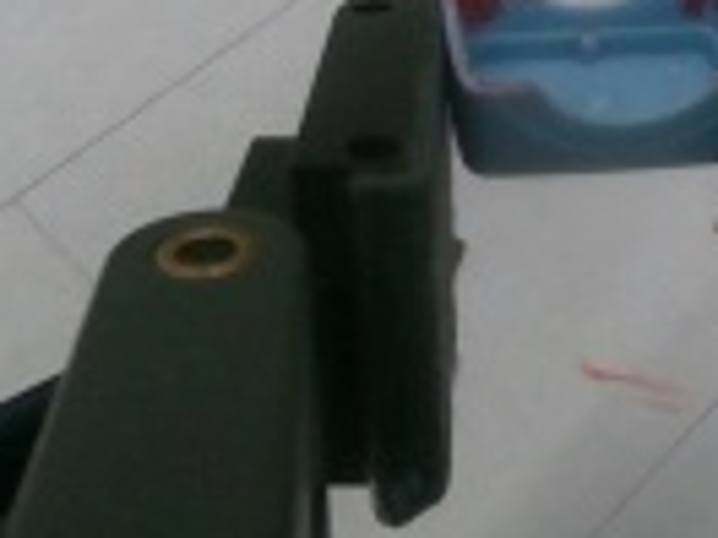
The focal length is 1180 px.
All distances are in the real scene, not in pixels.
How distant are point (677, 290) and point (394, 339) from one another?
0.293ft

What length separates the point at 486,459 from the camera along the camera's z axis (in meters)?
0.149

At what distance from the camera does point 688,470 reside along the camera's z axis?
0.145 m

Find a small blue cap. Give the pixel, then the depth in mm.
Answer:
(611, 73), 83 mm

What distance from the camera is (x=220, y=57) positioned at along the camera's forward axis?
0.187 metres

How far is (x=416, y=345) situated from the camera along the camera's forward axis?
7.8 cm

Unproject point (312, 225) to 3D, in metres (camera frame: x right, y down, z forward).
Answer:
(-0.003, -0.003, 0.076)

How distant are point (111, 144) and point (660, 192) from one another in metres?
0.081

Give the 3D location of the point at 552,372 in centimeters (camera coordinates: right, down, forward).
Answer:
(2.6, 1.3, 15.4)

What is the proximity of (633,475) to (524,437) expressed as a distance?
14 millimetres

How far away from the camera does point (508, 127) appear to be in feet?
0.263

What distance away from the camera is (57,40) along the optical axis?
19.2 cm

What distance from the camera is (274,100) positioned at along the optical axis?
0.181m

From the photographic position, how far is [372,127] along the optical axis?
0.254 feet
